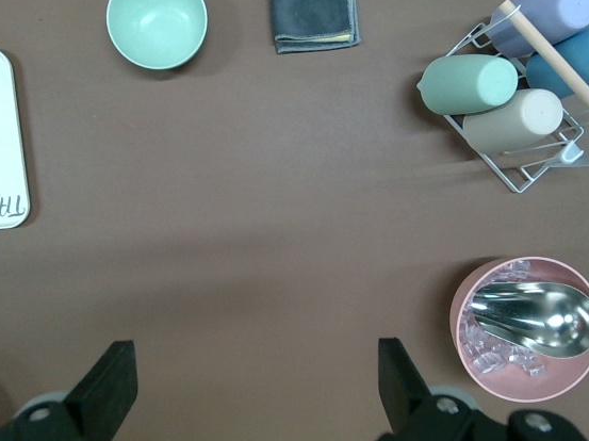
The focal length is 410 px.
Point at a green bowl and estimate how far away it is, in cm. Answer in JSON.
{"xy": [157, 13], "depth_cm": 58.7}
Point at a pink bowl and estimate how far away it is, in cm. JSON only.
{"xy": [511, 385], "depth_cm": 57.1}
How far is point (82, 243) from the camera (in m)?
0.617
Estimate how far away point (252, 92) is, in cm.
60.6
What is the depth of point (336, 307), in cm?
62.5
